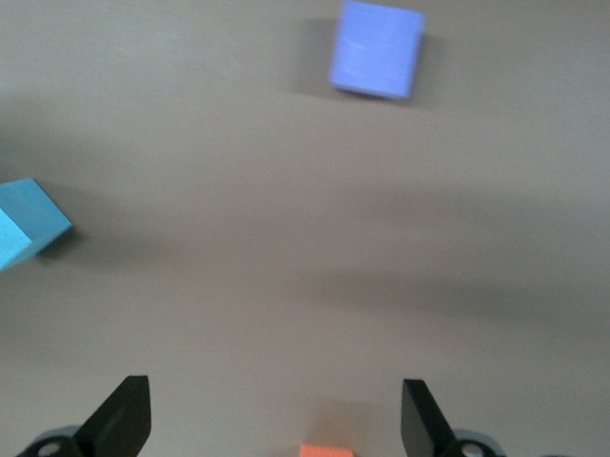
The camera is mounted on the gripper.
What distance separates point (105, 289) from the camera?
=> ~0.459 m
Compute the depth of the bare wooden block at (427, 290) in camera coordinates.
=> No bare wooden block visible
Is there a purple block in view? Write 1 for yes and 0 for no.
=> 1
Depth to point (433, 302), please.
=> ~0.437 m
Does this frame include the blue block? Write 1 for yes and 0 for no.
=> 1
